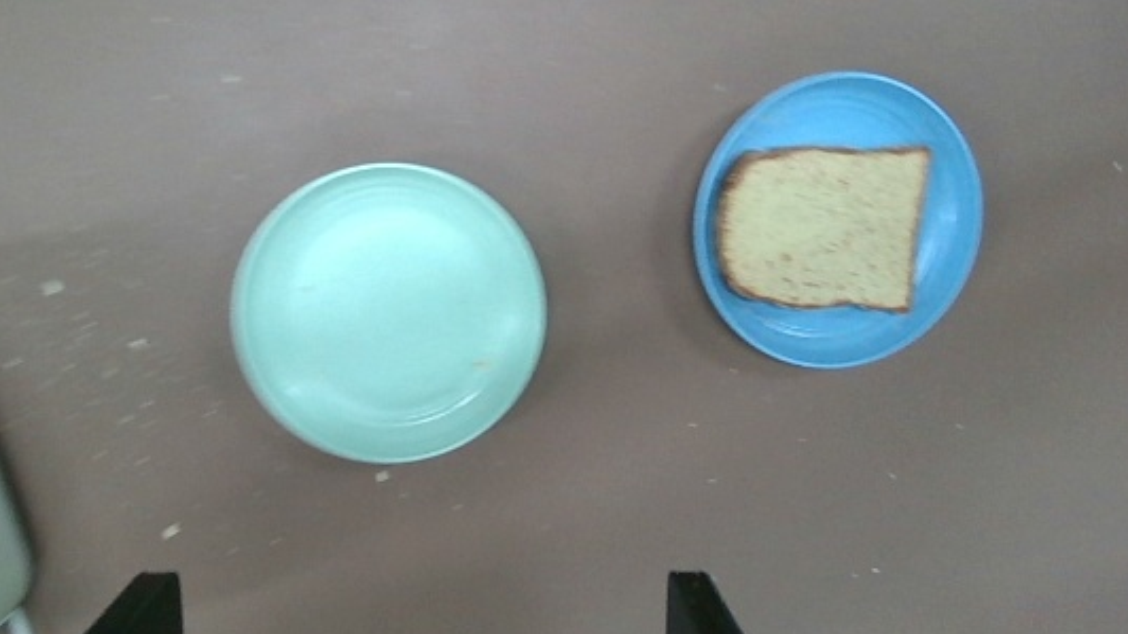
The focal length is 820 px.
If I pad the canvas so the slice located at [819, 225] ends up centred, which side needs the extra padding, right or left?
right
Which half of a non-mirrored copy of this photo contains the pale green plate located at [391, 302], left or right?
left
